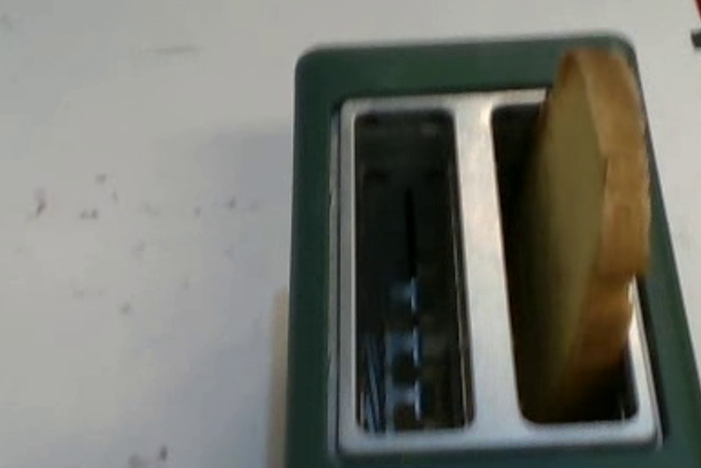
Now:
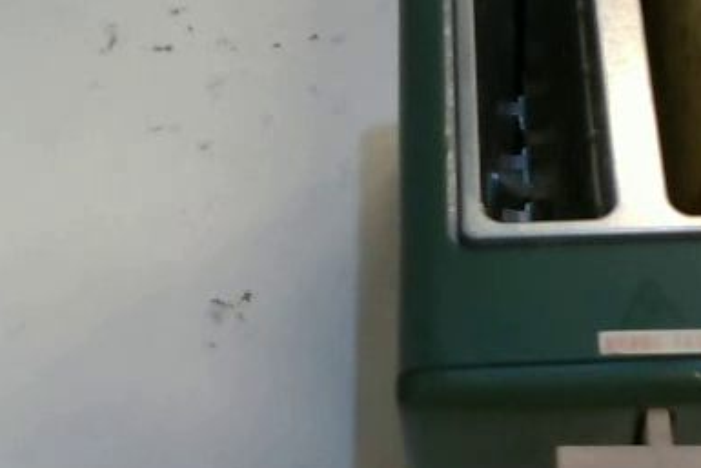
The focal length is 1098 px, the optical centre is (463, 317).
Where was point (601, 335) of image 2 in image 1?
out of view
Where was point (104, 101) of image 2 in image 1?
[32, 265]
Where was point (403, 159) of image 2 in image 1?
[290, 375]
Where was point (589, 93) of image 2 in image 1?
[459, 304]
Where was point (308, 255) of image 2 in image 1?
[222, 415]
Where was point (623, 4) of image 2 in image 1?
[487, 234]
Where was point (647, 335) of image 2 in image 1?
out of view
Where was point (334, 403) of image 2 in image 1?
out of view
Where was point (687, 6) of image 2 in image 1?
[546, 223]
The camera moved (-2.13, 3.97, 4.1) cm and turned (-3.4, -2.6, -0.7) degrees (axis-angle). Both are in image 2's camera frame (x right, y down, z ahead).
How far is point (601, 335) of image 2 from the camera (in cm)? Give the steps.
Same point in image 1: out of view, so can't triangulate
Estimated depth ≈ 26.3 cm
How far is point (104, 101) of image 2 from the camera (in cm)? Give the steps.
Same point in image 1: (32, 265)
Lens distortion: small
Without the rotation = (32, 265) rotated by (3.4, 2.6, 0.7) degrees = (88, 196)
Disparity in y = 196 - 101 = 95 px
Pixels from centre = 196 - 317 = -121 px
Depth = (focal length × move down - pixels from centre × move ahead) / disparity = (1098 × 3.97 - (-121) × 4.1) / 95 = (4359.06 - (-496.1)) / 95 = 4855.16 / 95 = 51.1 cm
